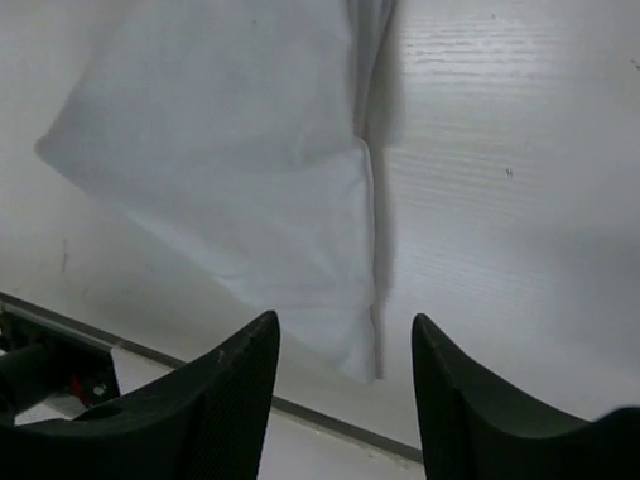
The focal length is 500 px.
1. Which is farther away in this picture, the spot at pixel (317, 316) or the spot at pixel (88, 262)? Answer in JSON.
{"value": "spot at pixel (88, 262)"}
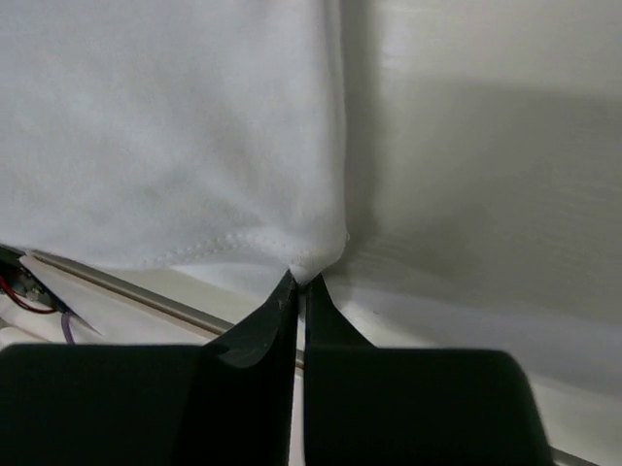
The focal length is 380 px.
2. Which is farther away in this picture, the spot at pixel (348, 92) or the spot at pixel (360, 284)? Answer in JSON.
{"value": "spot at pixel (360, 284)"}
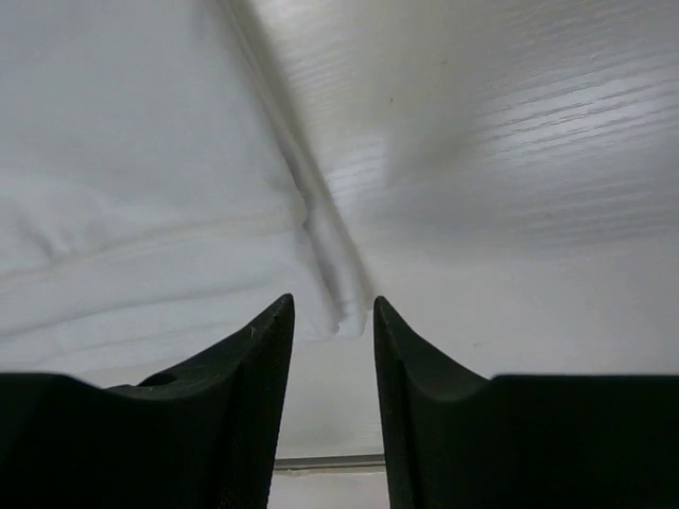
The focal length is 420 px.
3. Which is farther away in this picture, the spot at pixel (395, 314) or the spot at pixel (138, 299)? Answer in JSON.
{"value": "spot at pixel (138, 299)"}
